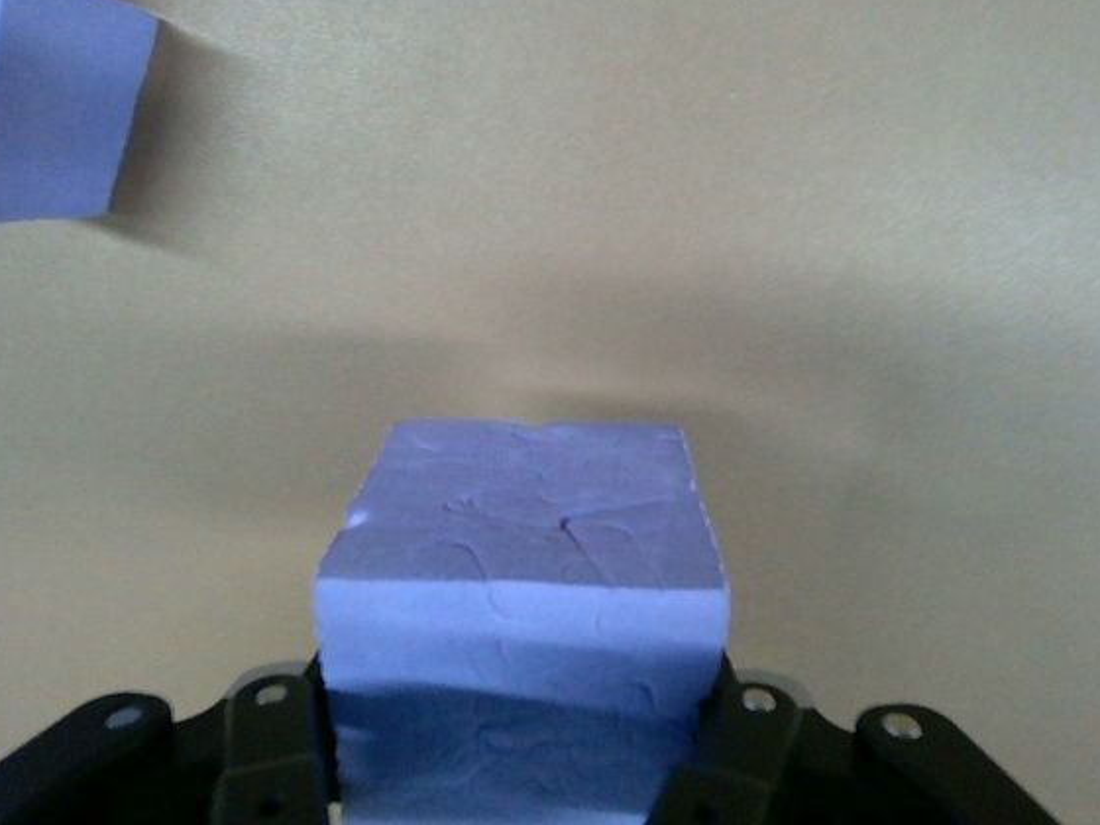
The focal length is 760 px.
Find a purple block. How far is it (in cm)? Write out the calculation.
Pixel: (523, 607)
Opposite edges: (317, 621), (727, 621)
Size in pixels = 727 − 317 = 410 px
Physical size ≈ 6.0 cm
Distance from the camera = focal length × physical size ÷ size in pixels = 760 × 6.0 ÷ 410 = 11.1 cm
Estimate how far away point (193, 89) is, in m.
0.226
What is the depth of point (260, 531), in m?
0.256
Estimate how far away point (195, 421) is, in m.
0.248
